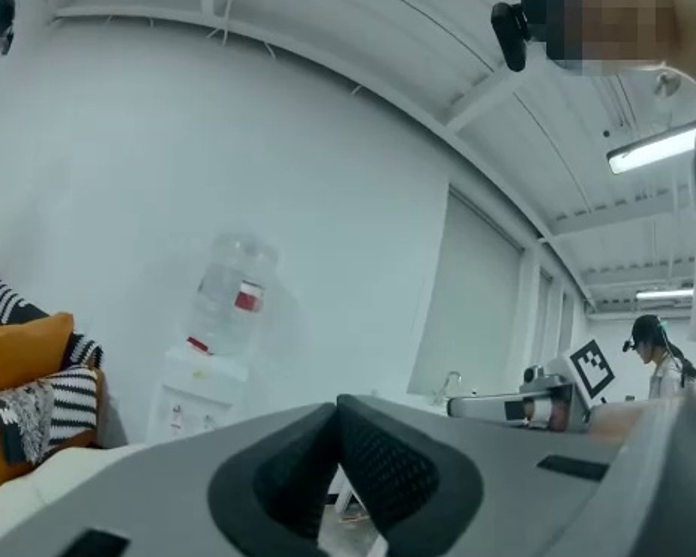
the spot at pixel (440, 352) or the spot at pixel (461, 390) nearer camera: spot at pixel (461, 390)
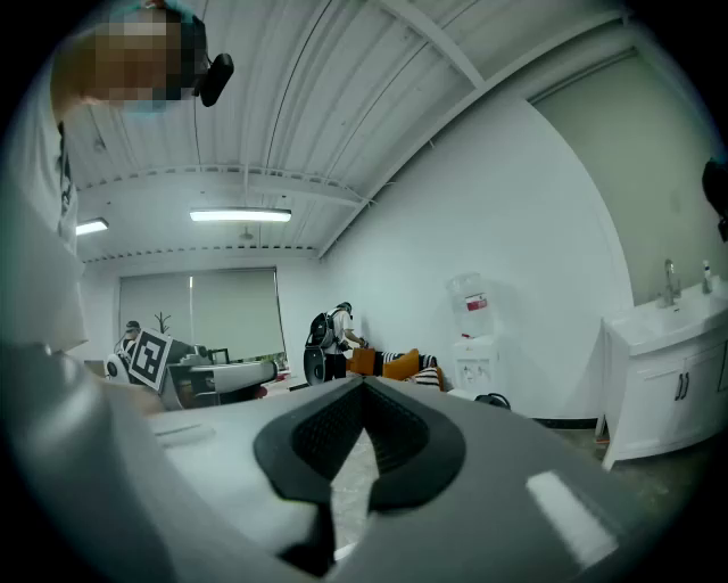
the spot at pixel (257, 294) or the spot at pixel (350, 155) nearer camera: spot at pixel (350, 155)
